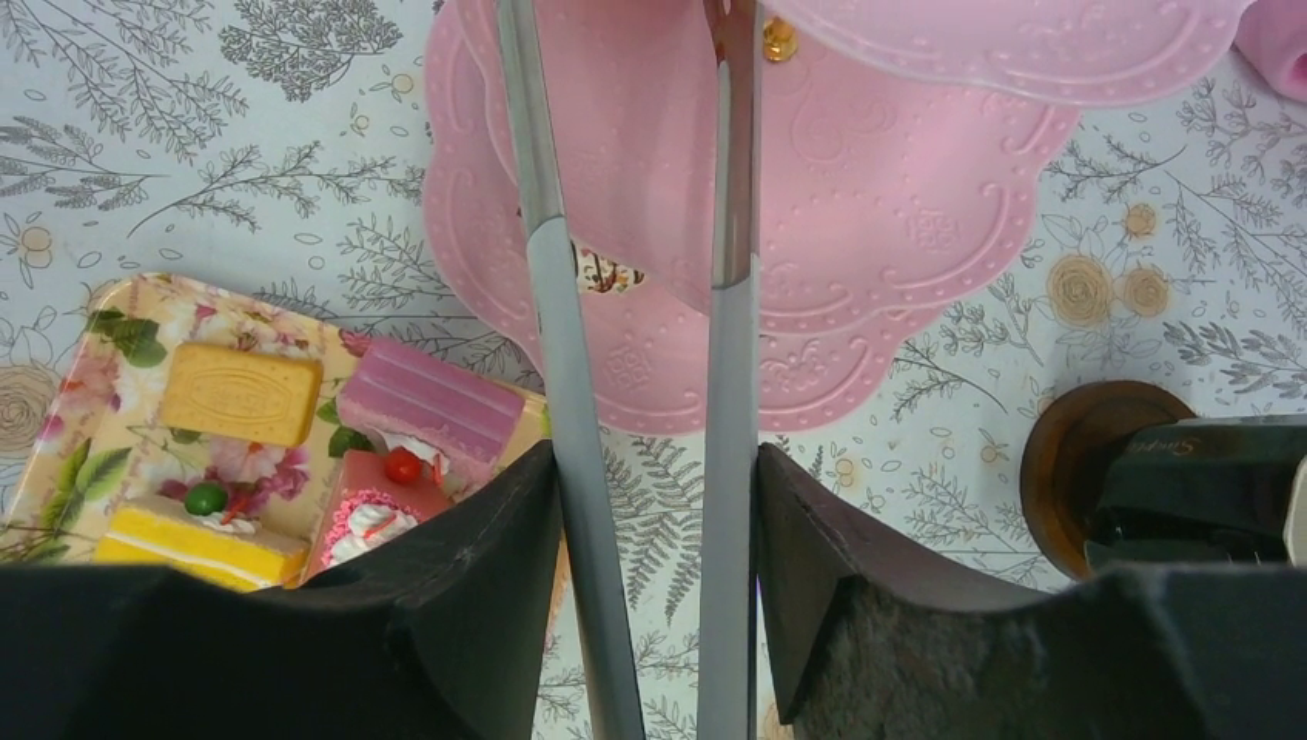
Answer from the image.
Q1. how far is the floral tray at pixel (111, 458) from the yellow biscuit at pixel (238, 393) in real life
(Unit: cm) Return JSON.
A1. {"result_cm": 5.8}

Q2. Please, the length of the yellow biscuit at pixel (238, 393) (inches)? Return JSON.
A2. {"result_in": 2.3}

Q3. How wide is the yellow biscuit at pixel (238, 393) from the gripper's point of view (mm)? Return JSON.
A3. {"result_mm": 35}

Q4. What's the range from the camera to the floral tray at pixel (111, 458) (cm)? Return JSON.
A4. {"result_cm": 27.0}

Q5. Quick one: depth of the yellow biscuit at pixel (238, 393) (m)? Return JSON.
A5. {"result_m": 0.271}

